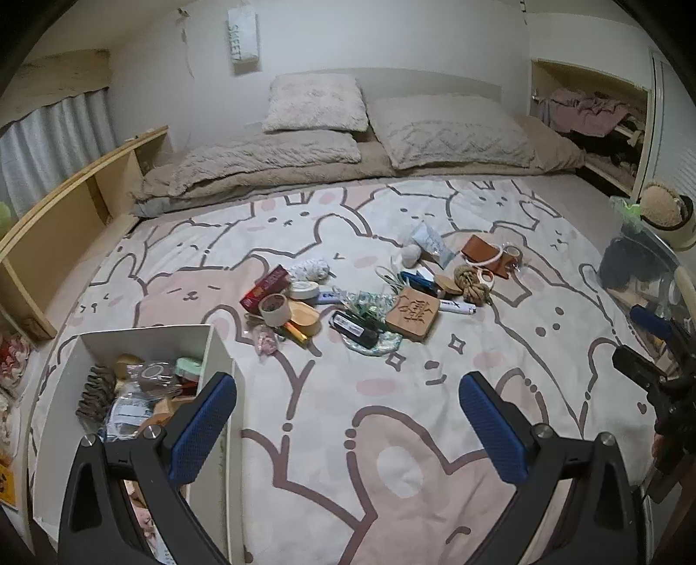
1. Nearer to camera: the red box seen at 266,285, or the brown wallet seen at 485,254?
the red box
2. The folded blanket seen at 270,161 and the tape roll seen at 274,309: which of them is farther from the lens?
the folded blanket
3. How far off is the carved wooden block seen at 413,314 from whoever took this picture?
about 37.8 cm
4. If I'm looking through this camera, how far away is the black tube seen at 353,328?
about 37.6 cm
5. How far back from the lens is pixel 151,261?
about 56.3 cm
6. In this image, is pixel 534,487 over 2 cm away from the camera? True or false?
true
